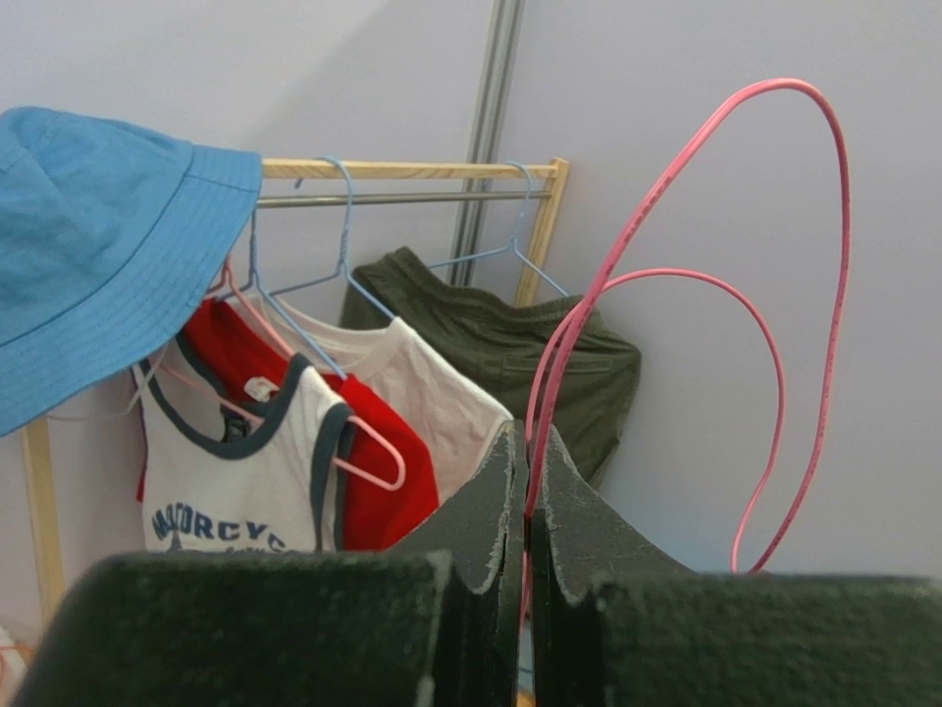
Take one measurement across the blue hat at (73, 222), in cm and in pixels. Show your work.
True span ≈ 17.1 cm
Edges: (9, 111), (149, 352)
Span in the image = √((149 - 9)² + (352 - 111)²) = 279 px
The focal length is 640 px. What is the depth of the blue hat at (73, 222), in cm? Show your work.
Distance = focal length × true span / span in the image = 640 × 17.1 / 279 = 39.2 cm
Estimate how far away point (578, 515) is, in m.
0.090
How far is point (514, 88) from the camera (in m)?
0.888
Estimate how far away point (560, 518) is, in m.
0.088
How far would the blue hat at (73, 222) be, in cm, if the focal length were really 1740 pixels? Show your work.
Distance = focal length × true span / span in the image = 1740 × 17.1 / 279 = 106.6 cm
